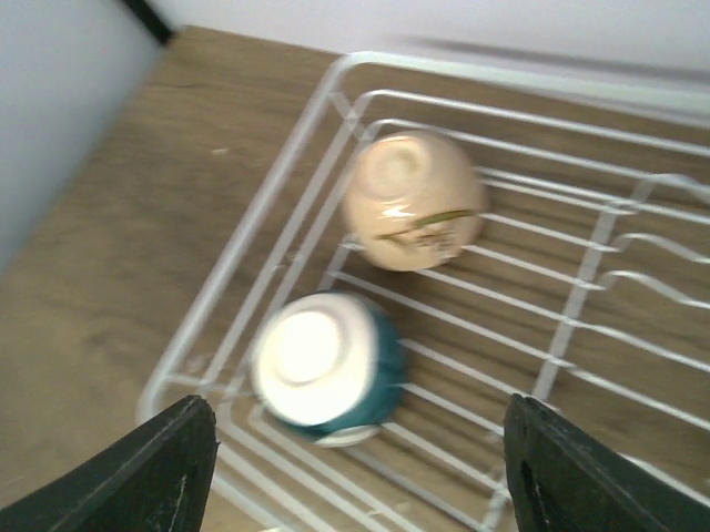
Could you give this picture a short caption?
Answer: Two small upturned pieces of crockery sit in a white wire rack on a brown surface, with black gripper fingers in the foreground.
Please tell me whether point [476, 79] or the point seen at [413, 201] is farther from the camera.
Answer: point [476, 79]
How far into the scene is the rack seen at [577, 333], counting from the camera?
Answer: 31.4 cm
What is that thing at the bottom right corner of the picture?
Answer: It's a black gripper finger with a ridged surface.
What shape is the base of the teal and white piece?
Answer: Its base is round.
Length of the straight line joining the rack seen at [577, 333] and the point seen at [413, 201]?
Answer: 15.4 cm
